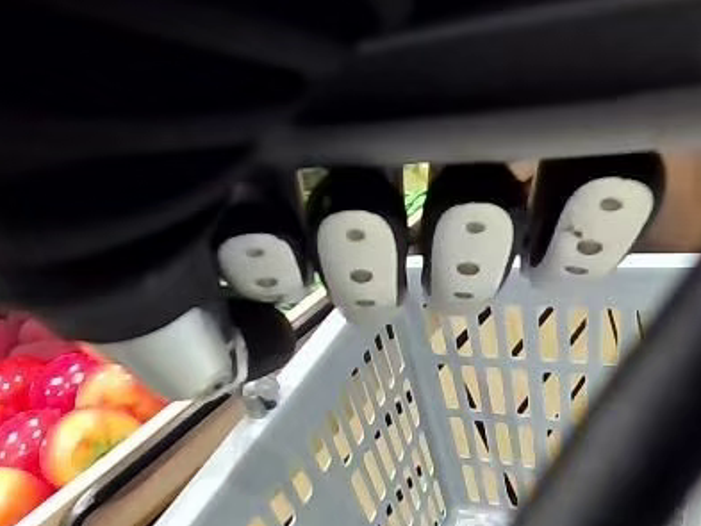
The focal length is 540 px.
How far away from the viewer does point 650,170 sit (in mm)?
79

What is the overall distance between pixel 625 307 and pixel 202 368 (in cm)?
21.9

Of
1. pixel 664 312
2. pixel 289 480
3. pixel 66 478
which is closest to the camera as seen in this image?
pixel 664 312

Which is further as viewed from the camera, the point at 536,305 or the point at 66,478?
the point at 66,478

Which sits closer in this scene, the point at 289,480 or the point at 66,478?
the point at 289,480

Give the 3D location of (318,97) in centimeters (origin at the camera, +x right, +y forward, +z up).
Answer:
(-0.4, 7.2, 2.1)

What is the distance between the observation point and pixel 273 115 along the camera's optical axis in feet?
0.22

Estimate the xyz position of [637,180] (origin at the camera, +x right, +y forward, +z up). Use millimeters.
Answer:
(41, 79, 12)

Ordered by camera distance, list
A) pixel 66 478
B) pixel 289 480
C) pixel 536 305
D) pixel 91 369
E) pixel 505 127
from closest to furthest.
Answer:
pixel 505 127 < pixel 289 480 < pixel 536 305 < pixel 66 478 < pixel 91 369

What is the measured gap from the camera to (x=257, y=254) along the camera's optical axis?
0.10 metres

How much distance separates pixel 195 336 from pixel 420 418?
0.831ft

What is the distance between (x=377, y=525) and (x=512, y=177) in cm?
23.3

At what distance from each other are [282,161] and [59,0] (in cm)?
3.8

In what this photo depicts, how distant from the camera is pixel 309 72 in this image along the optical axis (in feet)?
0.21

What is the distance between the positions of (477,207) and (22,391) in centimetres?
60.5

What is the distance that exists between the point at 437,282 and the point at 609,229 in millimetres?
31

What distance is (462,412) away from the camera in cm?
31.9

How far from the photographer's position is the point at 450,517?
347 millimetres

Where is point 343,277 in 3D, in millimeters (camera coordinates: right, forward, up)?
(-1, 101, -3)

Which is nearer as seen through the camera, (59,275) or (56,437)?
(59,275)

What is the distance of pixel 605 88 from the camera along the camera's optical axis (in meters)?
0.07

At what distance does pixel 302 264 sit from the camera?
100 mm

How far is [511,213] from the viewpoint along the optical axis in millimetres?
87
